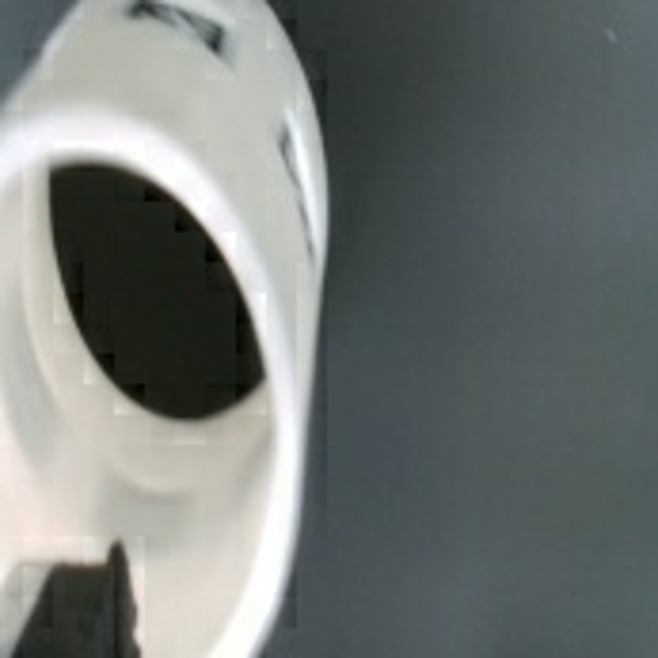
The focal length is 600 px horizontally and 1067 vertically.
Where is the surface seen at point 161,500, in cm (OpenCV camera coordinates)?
(-4.3, 2.5, 15.9)

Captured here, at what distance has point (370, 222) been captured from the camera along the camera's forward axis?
198 millimetres

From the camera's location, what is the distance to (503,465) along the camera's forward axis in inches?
8.58

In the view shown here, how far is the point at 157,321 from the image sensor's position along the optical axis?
0.20 m

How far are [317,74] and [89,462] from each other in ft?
0.30

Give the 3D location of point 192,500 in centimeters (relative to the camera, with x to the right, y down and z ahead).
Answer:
(-3.5, 2.5, 16.0)

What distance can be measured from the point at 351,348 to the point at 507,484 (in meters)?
0.07

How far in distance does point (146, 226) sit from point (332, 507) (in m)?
0.08

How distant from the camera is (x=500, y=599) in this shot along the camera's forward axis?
0.747 ft

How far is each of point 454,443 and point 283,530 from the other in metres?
0.12

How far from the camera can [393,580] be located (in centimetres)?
22.2

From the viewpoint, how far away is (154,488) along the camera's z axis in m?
0.16

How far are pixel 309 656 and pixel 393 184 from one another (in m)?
0.10

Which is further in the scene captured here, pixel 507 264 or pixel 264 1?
pixel 507 264

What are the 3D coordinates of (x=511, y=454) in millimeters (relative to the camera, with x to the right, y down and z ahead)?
(67, 26, 217)

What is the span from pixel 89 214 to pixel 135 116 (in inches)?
4.19

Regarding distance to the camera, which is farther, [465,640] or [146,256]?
[465,640]

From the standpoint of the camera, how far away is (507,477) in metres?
0.22

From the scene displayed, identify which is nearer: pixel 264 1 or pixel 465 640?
pixel 264 1

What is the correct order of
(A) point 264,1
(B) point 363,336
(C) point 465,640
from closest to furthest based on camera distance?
(A) point 264,1, (B) point 363,336, (C) point 465,640

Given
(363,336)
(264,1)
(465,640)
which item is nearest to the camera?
(264,1)

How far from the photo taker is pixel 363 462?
0.21m

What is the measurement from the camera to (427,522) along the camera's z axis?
0.719ft
